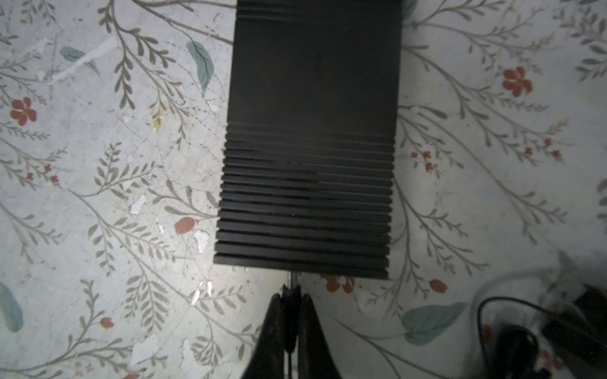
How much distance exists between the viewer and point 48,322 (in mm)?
108

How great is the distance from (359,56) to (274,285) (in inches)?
4.02

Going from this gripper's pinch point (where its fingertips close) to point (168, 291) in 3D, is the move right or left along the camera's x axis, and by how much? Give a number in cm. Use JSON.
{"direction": "left", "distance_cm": 6.2}

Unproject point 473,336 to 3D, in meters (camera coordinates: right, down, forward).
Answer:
(0.088, 0.069, 0.103)

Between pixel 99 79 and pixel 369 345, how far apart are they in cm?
18.7

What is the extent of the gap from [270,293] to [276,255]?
0.123ft

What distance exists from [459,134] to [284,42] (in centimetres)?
9.4

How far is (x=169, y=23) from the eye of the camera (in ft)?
0.364

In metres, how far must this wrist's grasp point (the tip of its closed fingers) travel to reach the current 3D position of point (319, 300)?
0.019

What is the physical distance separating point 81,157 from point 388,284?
168 millimetres

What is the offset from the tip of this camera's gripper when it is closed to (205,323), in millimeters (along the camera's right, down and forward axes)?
(-42, 15, 12)

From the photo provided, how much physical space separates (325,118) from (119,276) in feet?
0.406

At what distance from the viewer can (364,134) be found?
81 mm

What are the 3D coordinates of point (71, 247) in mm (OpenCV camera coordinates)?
(-113, 30, 109)

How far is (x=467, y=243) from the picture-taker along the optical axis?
0.105m

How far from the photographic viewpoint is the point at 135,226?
109mm

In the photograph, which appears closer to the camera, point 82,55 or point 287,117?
point 287,117

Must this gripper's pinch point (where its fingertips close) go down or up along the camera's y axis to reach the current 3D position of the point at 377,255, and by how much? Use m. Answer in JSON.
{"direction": "up", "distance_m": 0.025}

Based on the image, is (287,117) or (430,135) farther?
(430,135)

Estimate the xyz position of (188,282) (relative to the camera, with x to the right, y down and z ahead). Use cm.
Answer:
(-5.2, 4.6, 10.7)

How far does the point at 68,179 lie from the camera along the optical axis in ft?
0.361

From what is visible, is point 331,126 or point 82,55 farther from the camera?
point 82,55

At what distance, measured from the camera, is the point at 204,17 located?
11.1 centimetres

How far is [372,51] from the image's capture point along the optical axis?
0.081 metres

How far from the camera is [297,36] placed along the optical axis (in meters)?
0.083
